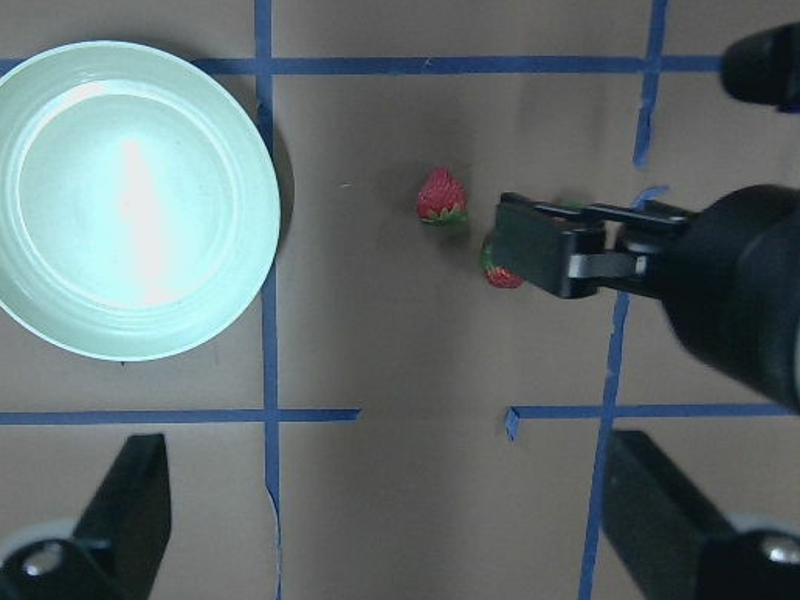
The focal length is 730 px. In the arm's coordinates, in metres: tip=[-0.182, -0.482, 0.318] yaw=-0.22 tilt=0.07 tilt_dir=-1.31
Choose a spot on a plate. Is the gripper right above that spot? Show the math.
Plate: pixel (118, 217)
Where the gripper would land: (343, 201)
Offset right in the picture ≈ -0.144 m
Offset up in the picture ≈ -0.006 m
Picture right, in the arm's axes = (cos(yaw), sin(yaw)) = (cos(-0.22), sin(-0.22)) = (0.976, -0.218)
Picture up, in the arm's axes = (-sin(yaw), cos(yaw)) = (0.218, 0.976)
Move = offset right × picture right + offset up × picture up = -0.144 × (0.976, -0.218) + (-0.006) × (0.218, 0.976) = (-0.142, 0.026) m
New position = tip + move = (-0.182, -0.482) + (-0.142, 0.026) = (-0.324, -0.456) m
Length of the move = √((-0.142)² + 0.026²) = 0.144 m
Lined up (within 0.02 m)? 0.144 ≥ 0.02, so no
